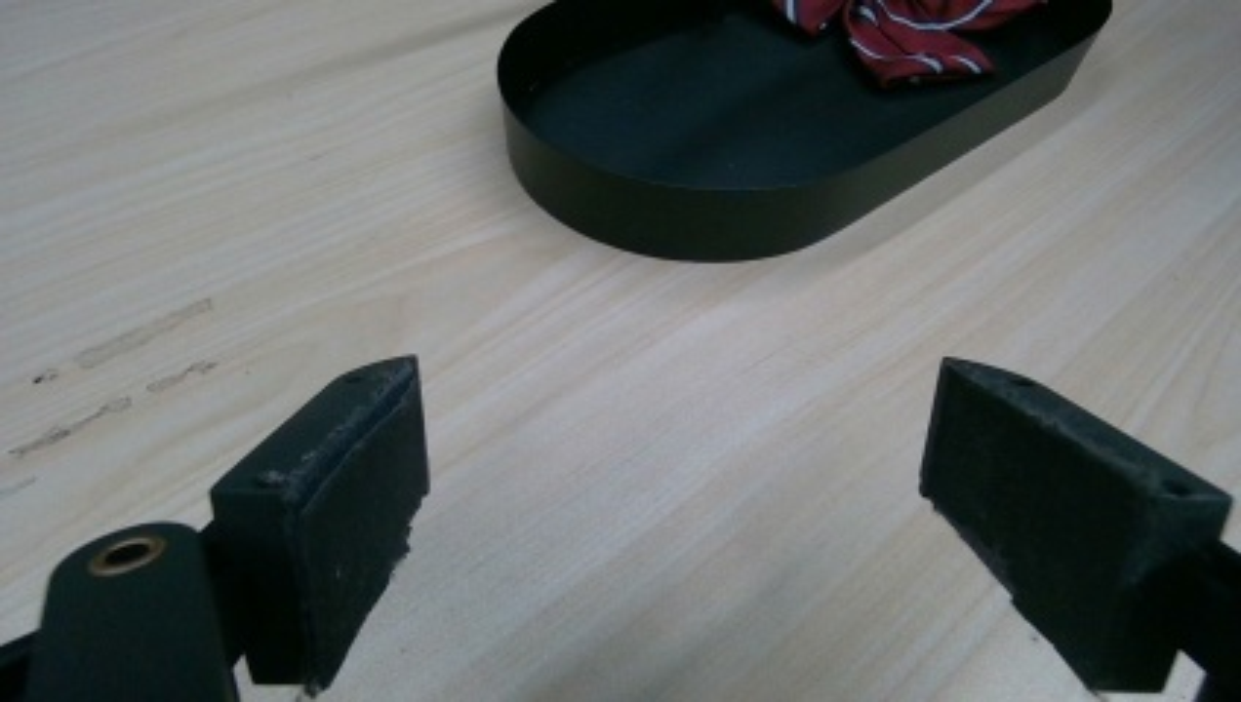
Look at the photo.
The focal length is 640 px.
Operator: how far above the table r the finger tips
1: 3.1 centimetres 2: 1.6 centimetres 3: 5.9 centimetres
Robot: 3
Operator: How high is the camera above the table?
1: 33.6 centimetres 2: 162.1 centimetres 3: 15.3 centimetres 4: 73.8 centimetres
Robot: 3
